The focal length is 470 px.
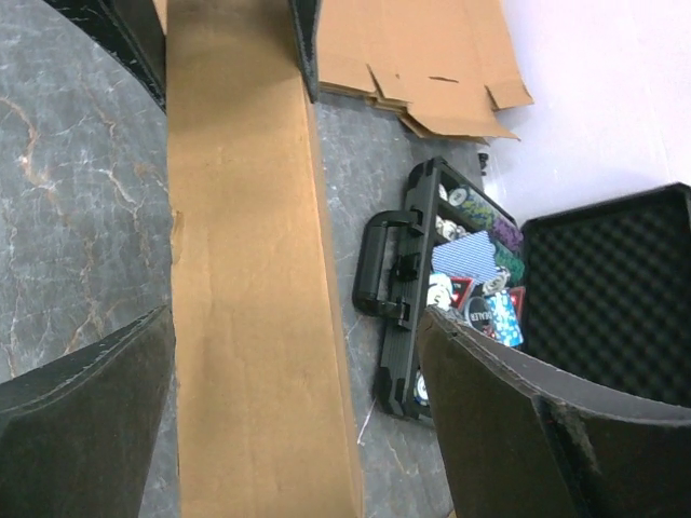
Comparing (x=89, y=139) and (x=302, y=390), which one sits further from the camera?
(x=89, y=139)

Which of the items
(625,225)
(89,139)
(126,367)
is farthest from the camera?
(625,225)

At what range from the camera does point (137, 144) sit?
413 millimetres

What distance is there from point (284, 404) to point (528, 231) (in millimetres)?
640

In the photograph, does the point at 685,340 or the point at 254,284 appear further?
the point at 685,340

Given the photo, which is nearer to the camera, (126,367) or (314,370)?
(126,367)

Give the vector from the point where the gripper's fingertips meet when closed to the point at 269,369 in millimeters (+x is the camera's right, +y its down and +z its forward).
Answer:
(-12, 24, 21)

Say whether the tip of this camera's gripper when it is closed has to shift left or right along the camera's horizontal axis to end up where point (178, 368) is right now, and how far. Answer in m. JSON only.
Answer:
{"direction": "left", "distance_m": 0.047}

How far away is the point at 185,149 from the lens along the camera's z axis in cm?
19.2

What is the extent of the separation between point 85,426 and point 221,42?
0.18 m

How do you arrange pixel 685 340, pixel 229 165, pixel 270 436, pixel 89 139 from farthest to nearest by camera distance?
1. pixel 685 340
2. pixel 89 139
3. pixel 229 165
4. pixel 270 436

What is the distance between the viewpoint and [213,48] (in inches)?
8.16

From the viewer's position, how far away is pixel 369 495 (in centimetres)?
50.7

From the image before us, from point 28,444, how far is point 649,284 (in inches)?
25.68

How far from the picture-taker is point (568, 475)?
0.07 metres

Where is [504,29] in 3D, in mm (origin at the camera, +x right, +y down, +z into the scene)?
(255, -372, 781)

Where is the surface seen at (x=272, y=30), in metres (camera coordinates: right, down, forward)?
(-0.034, -0.104, 0.210)

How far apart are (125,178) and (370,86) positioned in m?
0.34

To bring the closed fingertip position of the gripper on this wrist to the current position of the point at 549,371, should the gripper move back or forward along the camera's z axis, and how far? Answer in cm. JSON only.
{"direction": "back", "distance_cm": 5.3}

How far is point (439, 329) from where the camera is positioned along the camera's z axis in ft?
0.42

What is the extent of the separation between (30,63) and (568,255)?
0.66 meters

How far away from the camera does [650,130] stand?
0.65 metres

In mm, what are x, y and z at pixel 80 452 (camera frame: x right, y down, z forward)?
(-49, 36, 81)

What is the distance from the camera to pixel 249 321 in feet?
0.57

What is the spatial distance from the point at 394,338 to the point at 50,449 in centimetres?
47.8

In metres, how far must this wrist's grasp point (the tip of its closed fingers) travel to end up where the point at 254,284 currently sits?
0.04

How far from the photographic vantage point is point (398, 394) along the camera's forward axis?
49.8cm
